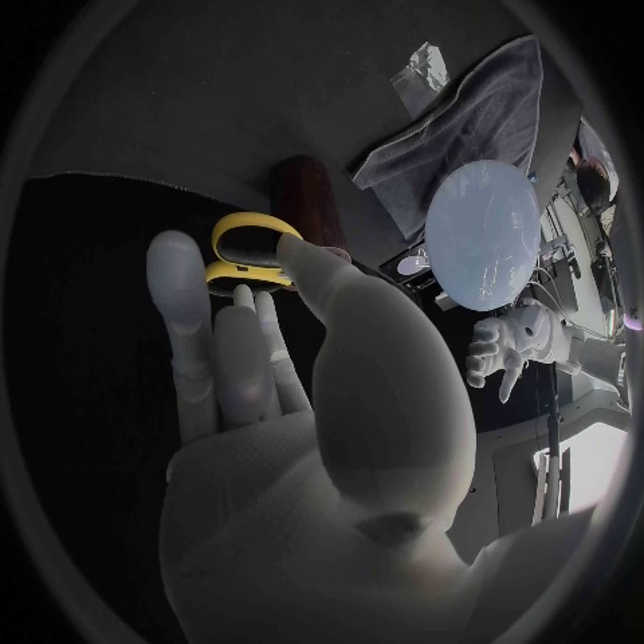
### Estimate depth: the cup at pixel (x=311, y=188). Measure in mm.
Looks like 169mm.

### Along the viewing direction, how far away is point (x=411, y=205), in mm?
It's roughly 275mm from the lens.

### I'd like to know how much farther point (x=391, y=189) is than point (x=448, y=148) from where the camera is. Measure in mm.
It's 76mm deeper.

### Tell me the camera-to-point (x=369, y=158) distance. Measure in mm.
Depth: 185mm.

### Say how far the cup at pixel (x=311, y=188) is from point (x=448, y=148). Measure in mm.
They're about 202mm apart.

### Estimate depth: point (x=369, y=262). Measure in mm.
Point (x=369, y=262) sits about 452mm away.

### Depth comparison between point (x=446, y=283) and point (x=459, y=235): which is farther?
Point (x=446, y=283) is deeper.

